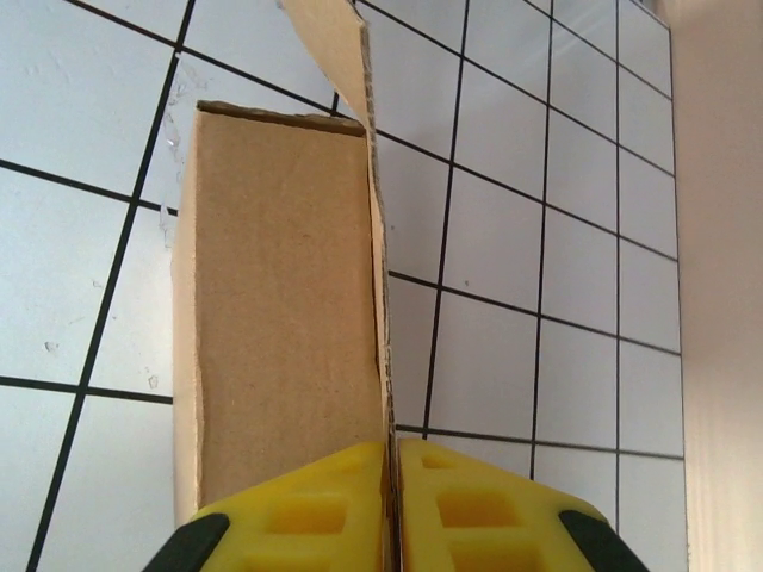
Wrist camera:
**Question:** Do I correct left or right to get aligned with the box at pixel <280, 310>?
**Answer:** left

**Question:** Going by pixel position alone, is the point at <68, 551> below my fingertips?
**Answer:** yes

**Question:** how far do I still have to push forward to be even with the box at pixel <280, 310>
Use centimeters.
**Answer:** 3.9

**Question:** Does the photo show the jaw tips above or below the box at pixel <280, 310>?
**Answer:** below

